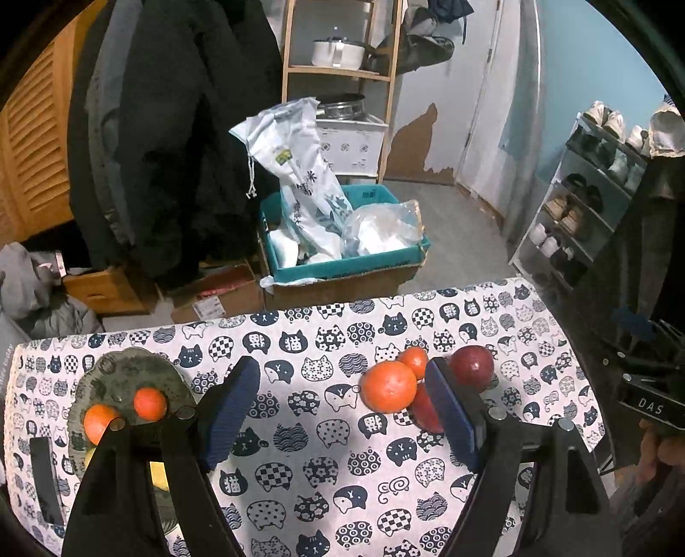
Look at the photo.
distance camera the point at [551, 301]
(Unit: cm) No need to be exact. Don't use digits.
ninety-three centimetres
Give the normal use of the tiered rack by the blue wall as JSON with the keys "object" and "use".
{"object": "tiered rack", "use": "storing shoes"}
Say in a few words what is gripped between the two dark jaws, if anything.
Nothing appears to be gripped.
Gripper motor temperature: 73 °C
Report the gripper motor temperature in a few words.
73 °C
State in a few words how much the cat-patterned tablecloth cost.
Can't tell from the photo.
